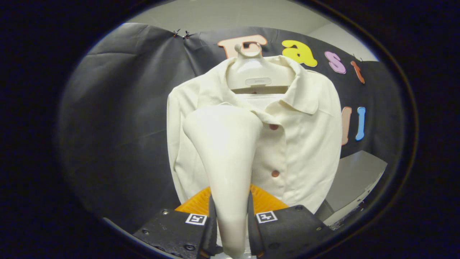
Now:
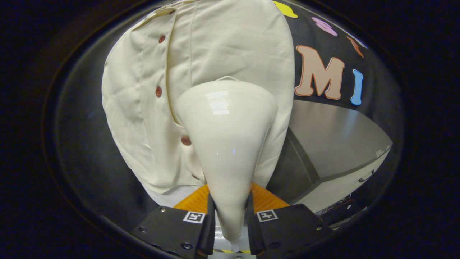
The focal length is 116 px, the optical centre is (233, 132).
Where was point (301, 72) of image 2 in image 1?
hidden
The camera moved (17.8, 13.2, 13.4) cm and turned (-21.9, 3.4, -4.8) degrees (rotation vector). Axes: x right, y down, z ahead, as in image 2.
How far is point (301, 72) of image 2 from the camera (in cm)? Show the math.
Same point in image 1: hidden, so can't triangulate
Depth by eye ≈ 38.9 cm
